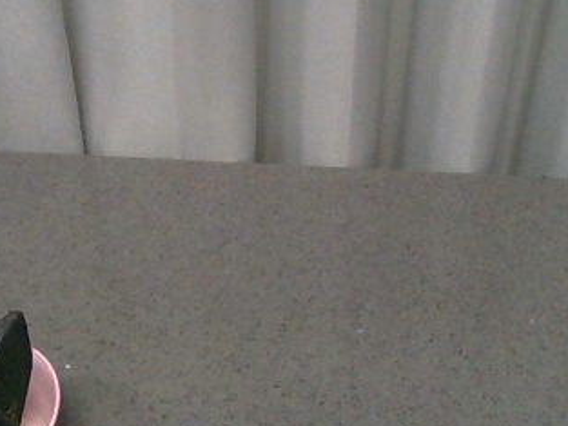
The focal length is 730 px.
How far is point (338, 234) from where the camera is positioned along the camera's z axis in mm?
625

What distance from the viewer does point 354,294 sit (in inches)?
21.99

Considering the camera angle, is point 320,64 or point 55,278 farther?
point 320,64

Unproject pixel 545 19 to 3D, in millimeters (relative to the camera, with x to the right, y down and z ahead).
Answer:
(247, -184, 682)

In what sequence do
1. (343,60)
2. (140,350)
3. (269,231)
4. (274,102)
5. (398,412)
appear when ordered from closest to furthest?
(398,412)
(140,350)
(269,231)
(343,60)
(274,102)

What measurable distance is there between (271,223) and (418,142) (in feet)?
0.67

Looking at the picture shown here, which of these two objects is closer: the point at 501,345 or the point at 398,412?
the point at 398,412

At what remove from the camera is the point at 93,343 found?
50.9cm

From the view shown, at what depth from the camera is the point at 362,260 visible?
23.47 inches

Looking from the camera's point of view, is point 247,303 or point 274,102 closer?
point 247,303

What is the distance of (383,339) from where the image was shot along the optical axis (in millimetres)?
518

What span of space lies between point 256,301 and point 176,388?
0.330 feet

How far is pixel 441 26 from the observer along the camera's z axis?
0.67 meters

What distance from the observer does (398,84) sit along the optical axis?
2.355 ft

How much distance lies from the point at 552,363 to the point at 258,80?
37.2 cm

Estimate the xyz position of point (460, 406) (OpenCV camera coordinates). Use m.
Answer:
(0.111, 0.123, 0.471)

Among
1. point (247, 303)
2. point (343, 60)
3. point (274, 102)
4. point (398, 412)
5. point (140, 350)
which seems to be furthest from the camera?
point (274, 102)

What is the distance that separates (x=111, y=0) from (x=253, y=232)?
0.25 metres

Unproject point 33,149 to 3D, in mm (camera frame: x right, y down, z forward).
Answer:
(-257, -65, 728)

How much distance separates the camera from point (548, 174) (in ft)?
2.48

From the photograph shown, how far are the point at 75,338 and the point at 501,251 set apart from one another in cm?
34.8

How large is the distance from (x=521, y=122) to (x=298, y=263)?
0.31 metres

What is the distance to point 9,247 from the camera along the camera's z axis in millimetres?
599
